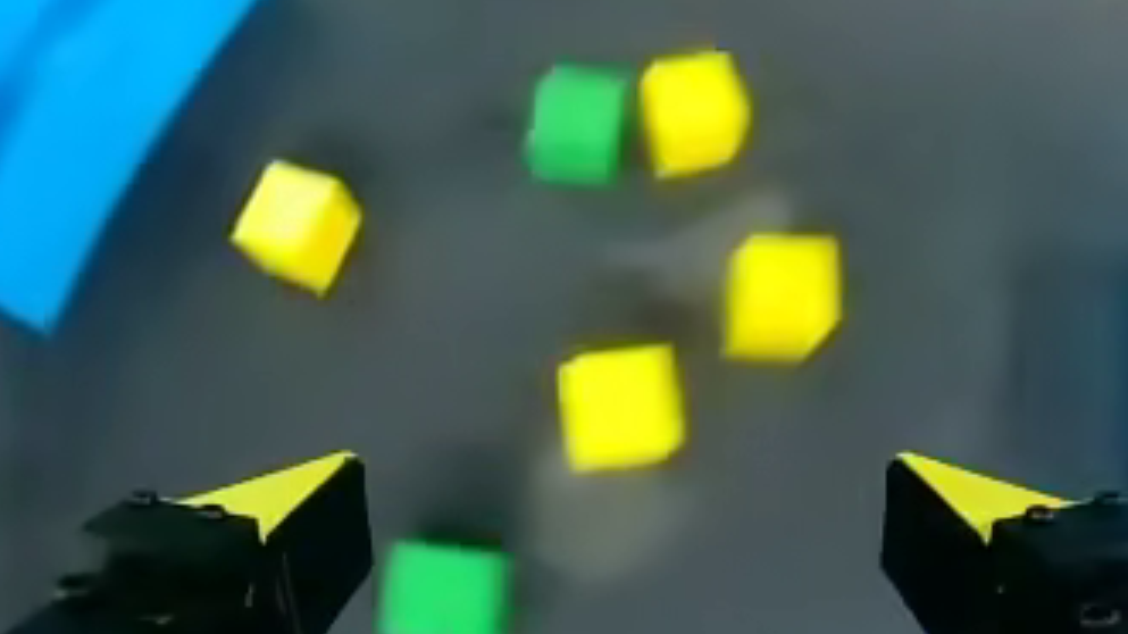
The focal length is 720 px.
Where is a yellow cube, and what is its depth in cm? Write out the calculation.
Position in the image: (693, 114)
Edges: (689, 57), (702, 172)
Apparent size = √((702 − 689)² + (172 − 57)²) = 116 px
Actual size ≈ 4.3 cm
Distance from the camera = focal length × actual size ÷ apparent size = 720 × 4.3 ÷ 116 = 26.7 cm
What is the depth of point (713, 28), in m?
0.305
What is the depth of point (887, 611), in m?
0.203
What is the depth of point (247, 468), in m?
0.208
